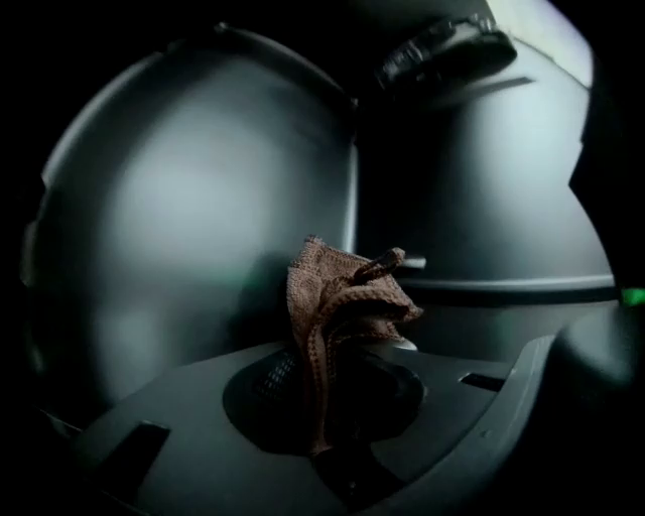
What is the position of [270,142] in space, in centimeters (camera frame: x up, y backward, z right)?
(10.8, -12.1, -4.9)

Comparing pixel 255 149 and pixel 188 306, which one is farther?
pixel 255 149

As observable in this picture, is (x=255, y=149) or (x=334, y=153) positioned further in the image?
(x=334, y=153)

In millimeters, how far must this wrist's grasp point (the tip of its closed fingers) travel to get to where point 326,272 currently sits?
43

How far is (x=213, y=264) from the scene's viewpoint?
0.09m

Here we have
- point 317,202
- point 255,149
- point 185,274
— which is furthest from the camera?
point 317,202

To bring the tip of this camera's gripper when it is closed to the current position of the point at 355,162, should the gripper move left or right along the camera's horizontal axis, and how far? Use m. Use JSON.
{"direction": "right", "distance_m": 0.036}

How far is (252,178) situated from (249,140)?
0.130 ft

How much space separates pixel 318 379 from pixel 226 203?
0.14 m

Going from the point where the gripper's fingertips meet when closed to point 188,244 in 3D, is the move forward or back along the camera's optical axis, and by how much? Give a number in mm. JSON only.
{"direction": "back", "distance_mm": 27}

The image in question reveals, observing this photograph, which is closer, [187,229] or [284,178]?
[187,229]

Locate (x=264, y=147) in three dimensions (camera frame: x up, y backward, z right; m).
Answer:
(0.099, -0.117, -0.053)

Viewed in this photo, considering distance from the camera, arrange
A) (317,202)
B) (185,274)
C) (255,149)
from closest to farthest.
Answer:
(185,274) → (255,149) → (317,202)

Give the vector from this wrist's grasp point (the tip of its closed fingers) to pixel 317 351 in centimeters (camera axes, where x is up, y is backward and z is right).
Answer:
(-0.4, 2.7, -1.1)

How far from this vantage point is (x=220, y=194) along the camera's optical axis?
97 millimetres

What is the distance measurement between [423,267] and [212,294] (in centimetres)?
17.9

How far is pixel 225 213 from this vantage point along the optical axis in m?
0.10

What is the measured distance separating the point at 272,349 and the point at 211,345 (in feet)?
0.18

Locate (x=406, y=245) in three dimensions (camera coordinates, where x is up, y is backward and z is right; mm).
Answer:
(11, -139, 83)

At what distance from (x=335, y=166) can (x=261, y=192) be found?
0.10m

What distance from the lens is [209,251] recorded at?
0.09 m

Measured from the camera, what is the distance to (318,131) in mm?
155

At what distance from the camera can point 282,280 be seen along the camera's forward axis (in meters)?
0.14

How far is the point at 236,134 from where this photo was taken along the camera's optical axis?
10.1 cm

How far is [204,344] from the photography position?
0.09 metres

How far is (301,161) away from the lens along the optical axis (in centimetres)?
14.0

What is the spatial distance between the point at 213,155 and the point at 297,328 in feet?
0.47
